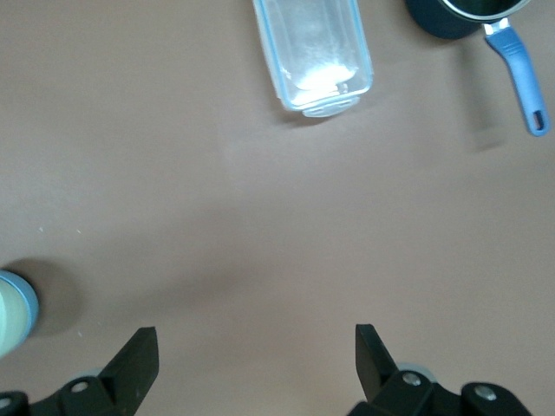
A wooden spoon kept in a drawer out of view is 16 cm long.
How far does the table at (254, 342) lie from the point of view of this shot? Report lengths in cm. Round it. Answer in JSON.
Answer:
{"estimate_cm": 58}
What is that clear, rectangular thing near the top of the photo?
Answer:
It looks like a clear plastic food container.
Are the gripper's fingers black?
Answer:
Yes, the gripper's fingers are black.
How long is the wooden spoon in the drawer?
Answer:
16 cm
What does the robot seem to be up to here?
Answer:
It isn't clear, but the open gripper is over a surface with a few kitchen items, perhaps about to pick one up.
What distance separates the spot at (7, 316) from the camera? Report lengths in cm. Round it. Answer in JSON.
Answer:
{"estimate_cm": 46}
